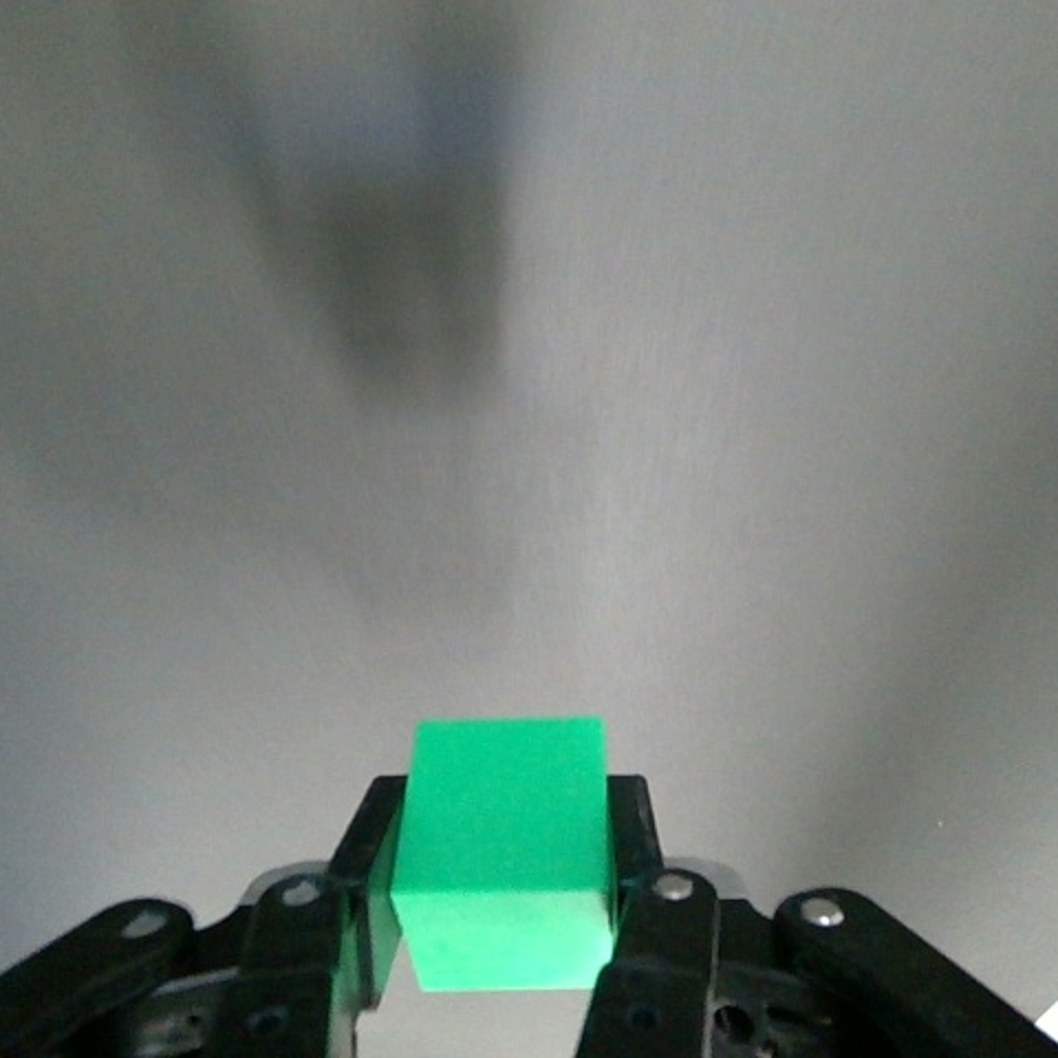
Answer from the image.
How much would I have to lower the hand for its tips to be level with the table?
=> 0.098m.
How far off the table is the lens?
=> 0.184m.
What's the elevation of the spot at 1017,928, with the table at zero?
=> 0.000m.
